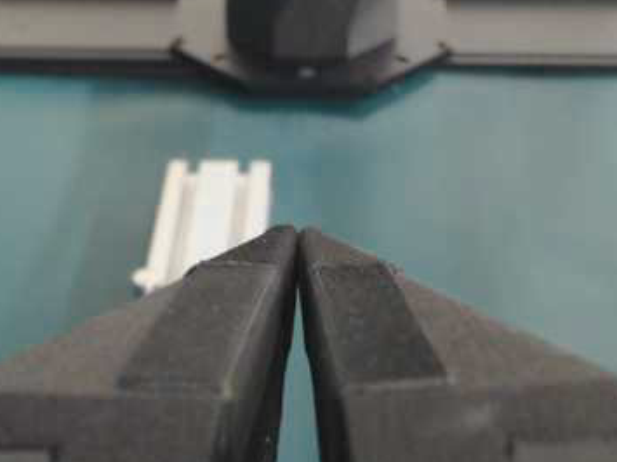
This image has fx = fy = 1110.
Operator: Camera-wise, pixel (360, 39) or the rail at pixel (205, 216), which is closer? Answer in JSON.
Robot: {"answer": "rail at pixel (205, 216)"}
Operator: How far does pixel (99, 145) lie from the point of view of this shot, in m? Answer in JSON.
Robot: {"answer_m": 0.730}
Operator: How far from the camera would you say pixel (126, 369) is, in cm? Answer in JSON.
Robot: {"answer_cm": 10.3}
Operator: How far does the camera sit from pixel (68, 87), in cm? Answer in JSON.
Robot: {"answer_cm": 79.8}
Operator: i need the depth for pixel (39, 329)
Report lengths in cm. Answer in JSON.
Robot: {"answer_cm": 57.6}
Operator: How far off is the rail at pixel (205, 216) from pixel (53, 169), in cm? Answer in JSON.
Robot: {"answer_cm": 14.0}
